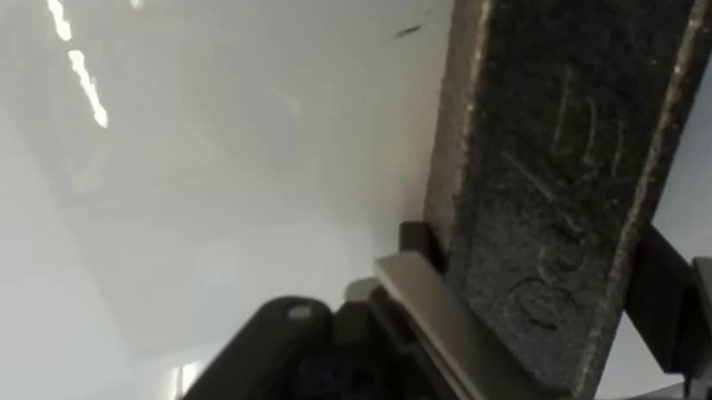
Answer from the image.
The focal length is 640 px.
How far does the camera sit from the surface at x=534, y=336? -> 15.7cm
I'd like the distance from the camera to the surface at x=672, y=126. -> 13.1cm
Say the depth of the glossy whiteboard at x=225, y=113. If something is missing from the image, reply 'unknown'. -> 15.5cm
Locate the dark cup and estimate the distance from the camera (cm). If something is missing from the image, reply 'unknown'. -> unknown
